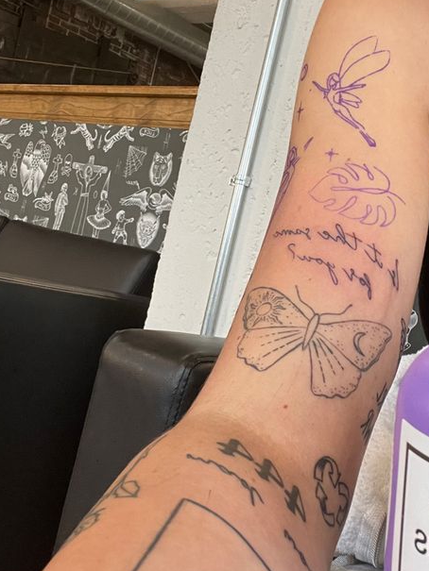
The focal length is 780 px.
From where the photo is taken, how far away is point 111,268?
2522mm

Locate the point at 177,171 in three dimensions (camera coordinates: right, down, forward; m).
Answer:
(-0.15, -0.45, 3.05)

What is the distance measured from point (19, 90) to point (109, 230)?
1.17 m

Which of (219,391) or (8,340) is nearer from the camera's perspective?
(219,391)

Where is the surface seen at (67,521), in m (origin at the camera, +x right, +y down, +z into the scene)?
(-0.17, 0.27, 0.88)

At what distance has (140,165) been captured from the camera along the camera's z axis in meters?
3.22

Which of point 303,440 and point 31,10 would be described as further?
point 31,10

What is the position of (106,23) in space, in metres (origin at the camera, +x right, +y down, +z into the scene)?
(-1.32, -3.20, 9.49)

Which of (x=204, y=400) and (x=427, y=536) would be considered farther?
(x=204, y=400)

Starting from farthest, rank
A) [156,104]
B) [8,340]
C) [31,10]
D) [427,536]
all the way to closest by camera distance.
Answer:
[31,10] > [156,104] > [8,340] > [427,536]

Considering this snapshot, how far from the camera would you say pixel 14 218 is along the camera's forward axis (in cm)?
395

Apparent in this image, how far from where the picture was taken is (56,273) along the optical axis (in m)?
2.73

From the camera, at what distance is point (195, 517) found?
0.36 metres

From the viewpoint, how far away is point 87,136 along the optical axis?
3.55 meters

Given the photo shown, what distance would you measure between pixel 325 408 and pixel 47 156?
11.3 feet

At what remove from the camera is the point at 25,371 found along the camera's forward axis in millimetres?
1562

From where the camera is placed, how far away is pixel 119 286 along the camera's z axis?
2.43m

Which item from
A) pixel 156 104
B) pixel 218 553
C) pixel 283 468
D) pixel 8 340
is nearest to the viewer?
pixel 218 553

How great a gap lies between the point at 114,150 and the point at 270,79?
1925 mm

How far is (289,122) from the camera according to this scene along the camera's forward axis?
4.95 ft

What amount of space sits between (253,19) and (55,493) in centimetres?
110

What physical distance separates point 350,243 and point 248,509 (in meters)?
0.24

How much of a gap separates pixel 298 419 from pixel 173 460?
101 mm
